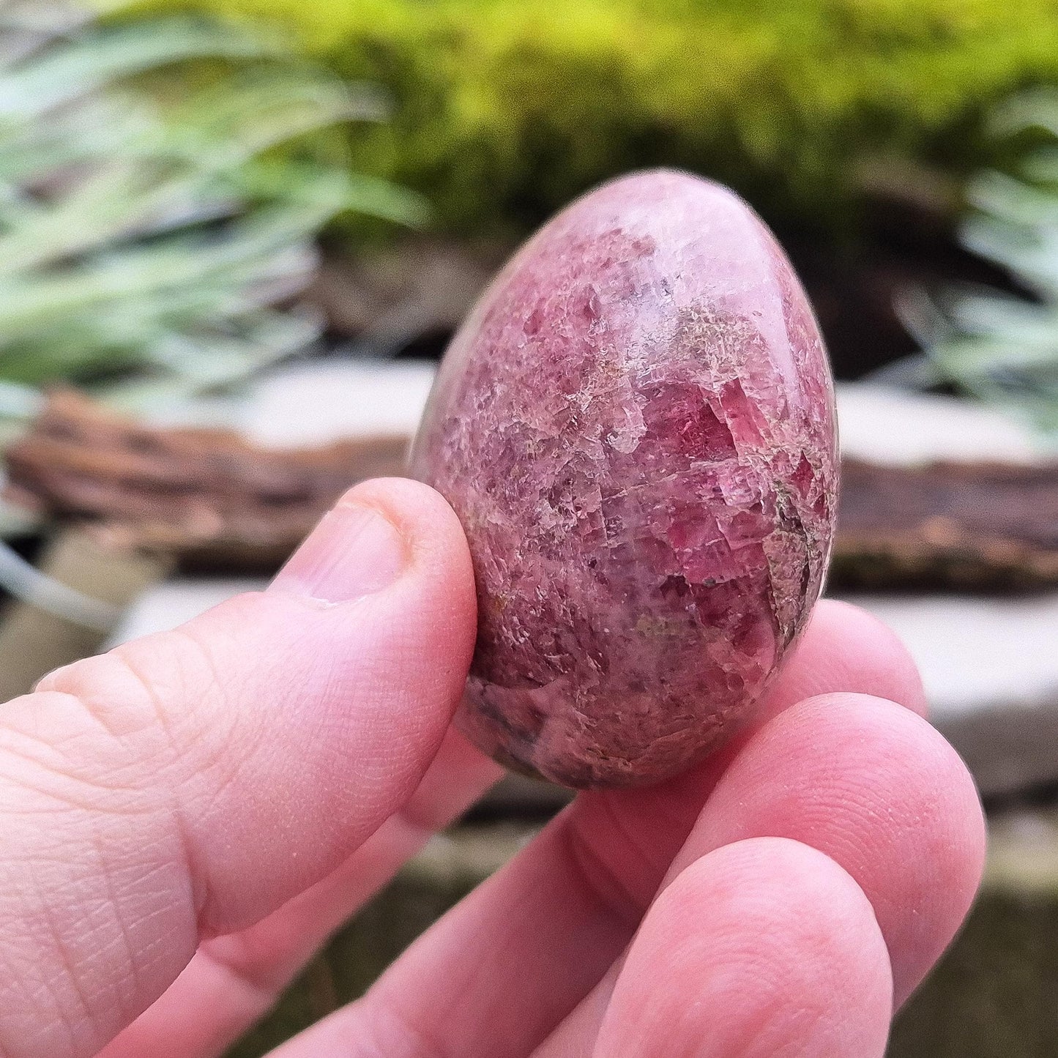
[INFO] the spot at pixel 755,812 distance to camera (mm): 115
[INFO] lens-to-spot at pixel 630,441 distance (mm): 113
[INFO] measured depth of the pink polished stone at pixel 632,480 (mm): 112
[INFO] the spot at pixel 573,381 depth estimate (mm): 115
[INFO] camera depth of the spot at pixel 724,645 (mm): 113
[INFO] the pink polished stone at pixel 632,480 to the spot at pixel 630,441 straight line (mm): 3
